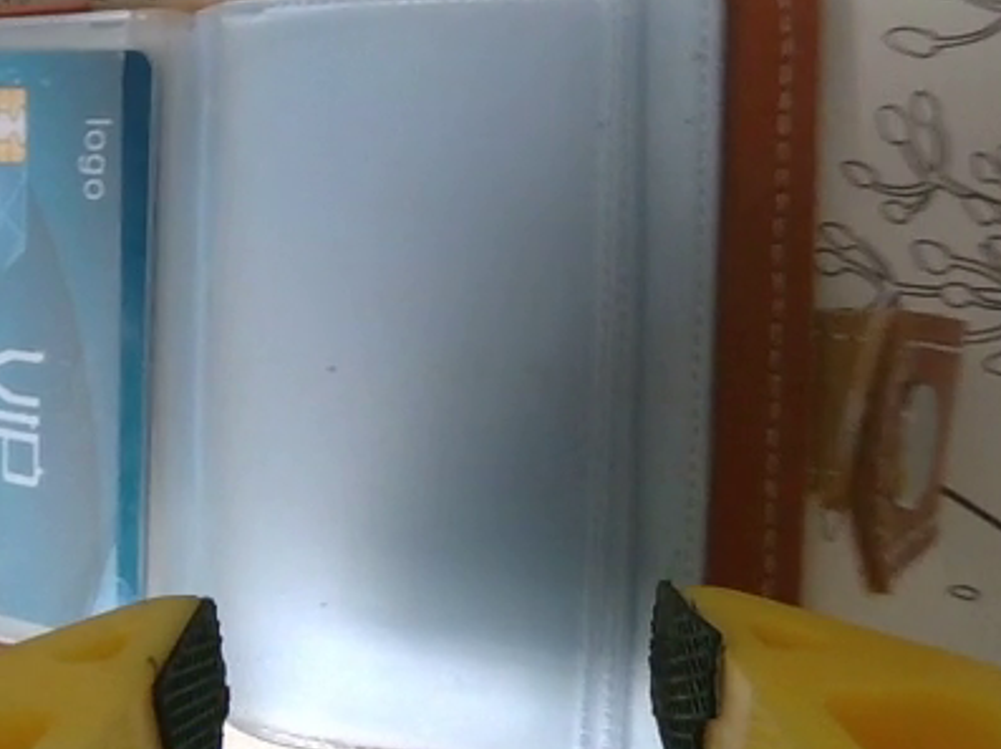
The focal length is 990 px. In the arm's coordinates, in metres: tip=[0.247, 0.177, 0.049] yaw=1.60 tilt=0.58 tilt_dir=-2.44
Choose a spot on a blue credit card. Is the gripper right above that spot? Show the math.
Blue credit card: at (11, 160)
Where the gripper would land: (519, 559)
Offset right in the image ≈ -0.076 m
Offset up in the image ≈ 0.052 m
Image right, in the arm's axes = (cos(yaw), sin(yaw)) = (cos(1.60), sin(1.60)) = (-0.029, 1.000)
Image up, in the arm's axes = (-sin(yaw), cos(yaw)) = (-1.000, -0.029)
Move = offset right · image right + offset up · image up = -0.076 · (-0.029, 1.000) + 0.052 · (-1.000, -0.029) = (-0.050, -0.078) m
Target = tip + move = (0.247, 0.177) + (-0.050, -0.078) = (0.197, 0.099) m
Length of the move = √((-0.050)² + (-0.078)²) = 0.093 m
Lined up (within 0.02 m)? 0.093 ≥ 0.02, so no
